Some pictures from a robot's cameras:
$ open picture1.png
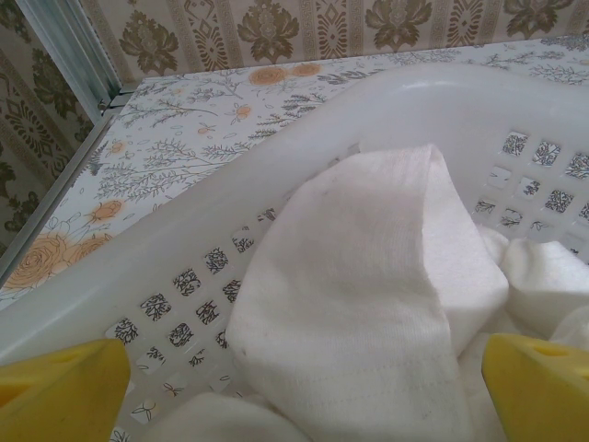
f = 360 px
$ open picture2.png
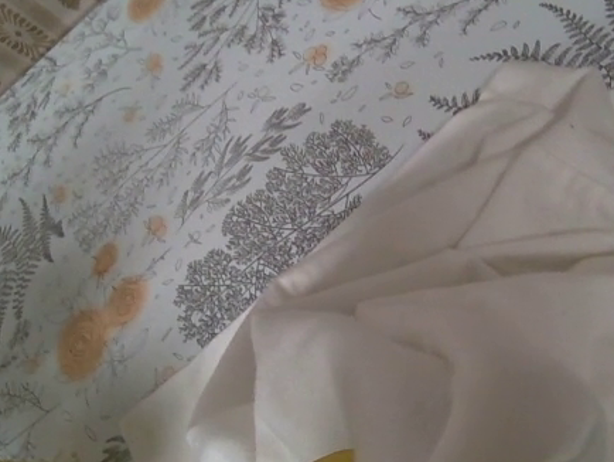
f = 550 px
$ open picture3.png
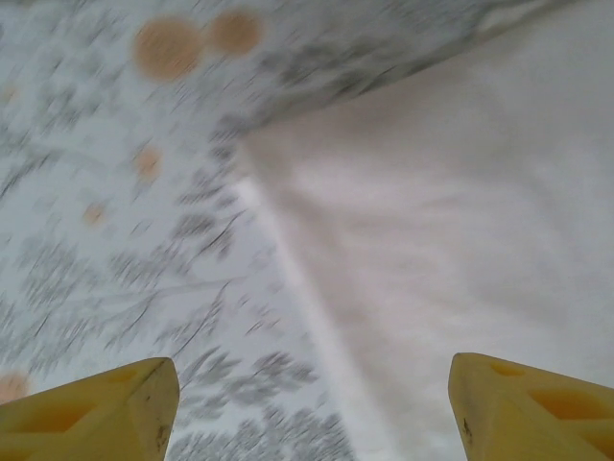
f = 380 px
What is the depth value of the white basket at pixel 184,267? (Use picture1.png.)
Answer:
10.1 cm
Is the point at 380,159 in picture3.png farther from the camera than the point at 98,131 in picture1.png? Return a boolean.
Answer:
false
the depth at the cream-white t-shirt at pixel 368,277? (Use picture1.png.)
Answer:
9.5 cm
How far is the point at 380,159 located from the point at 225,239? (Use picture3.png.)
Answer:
9.6 cm
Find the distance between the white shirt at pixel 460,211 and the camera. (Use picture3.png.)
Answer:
20.4 cm
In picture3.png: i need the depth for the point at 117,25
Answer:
21.7 cm
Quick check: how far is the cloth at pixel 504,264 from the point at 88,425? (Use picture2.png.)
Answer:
26.1 cm
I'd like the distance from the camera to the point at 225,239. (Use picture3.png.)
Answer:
20.6 cm
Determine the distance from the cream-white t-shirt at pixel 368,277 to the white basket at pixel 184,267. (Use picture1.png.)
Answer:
5.1 cm
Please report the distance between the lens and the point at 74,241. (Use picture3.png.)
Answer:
20.9 cm
